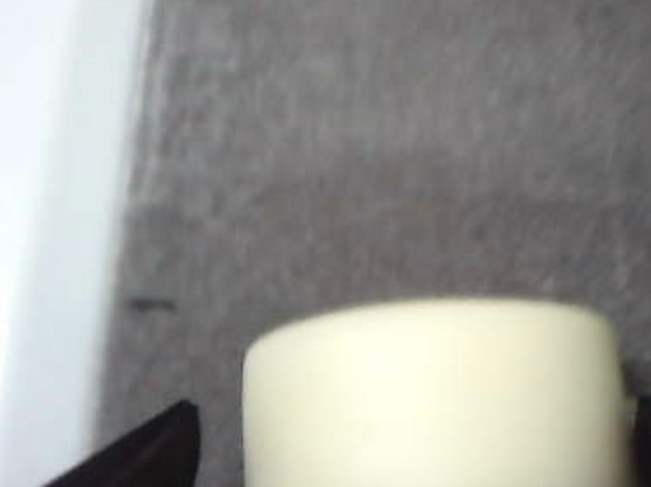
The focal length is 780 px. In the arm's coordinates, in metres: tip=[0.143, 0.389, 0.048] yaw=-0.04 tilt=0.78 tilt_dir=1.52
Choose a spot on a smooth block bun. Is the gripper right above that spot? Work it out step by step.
Smooth block bun: at (437, 423)
Spot straight below the gripper: (423, 425)
Gap right in the picture: about 0.001 m
Gap up in the picture: about -0.002 m
Picture right, in the arm's axes = (cos(yaw), sin(yaw)) = (cos(-0.04), sin(-0.04)) = (0.999, -0.040)
Picture up, in the arm's axes = (-sin(yaw), cos(yaw)) = (0.040, 0.999)
Move = gap right * picture right + gap up * picture up = 0.001 * (0.999, -0.040) + (-0.002) * (0.040, 0.999) = (0.001, -0.002) m
Goal = tip + move = (0.143, 0.389) + (0.001, -0.002) = (0.144, 0.387) m
Distance to move = sqrt(0.001^2 + (-0.002)^2) = 0.002 m
Lined up (within 0.02 m)? 0.002 < 0.02, so yes
